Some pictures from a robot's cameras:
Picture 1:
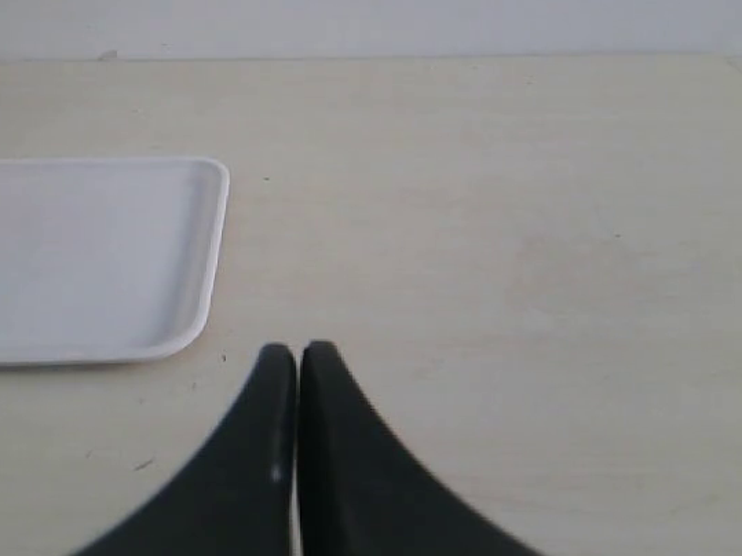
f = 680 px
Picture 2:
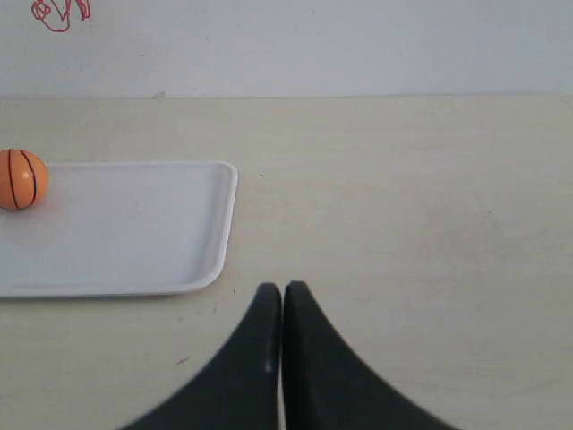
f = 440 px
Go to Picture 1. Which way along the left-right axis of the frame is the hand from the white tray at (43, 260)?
right
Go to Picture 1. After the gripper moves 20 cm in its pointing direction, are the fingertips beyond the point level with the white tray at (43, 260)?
no
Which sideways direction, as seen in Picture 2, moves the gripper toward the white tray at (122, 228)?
left
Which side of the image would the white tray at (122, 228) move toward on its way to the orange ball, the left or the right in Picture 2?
left
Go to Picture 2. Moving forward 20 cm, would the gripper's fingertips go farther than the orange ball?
no
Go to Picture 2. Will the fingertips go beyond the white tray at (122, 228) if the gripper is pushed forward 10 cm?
no
